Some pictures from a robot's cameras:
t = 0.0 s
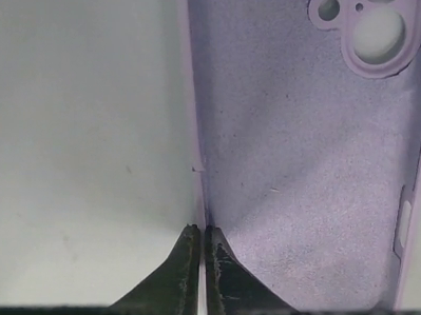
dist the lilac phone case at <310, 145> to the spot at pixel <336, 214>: 0.030 metres.
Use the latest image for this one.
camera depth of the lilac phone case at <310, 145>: 0.139 metres.
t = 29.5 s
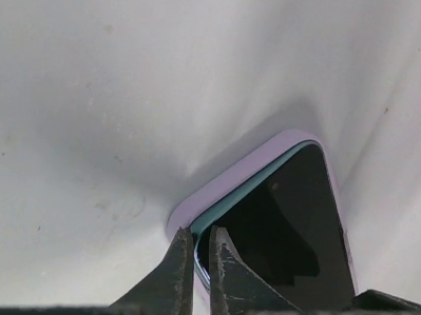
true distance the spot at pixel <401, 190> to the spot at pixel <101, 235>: 0.177 metres.
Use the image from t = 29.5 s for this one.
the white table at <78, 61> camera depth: 0.123 metres.
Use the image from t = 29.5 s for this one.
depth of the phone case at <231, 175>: 0.165 metres.
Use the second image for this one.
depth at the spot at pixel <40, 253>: 0.135 metres.
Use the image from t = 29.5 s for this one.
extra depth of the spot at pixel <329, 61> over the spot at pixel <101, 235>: 0.031 metres.
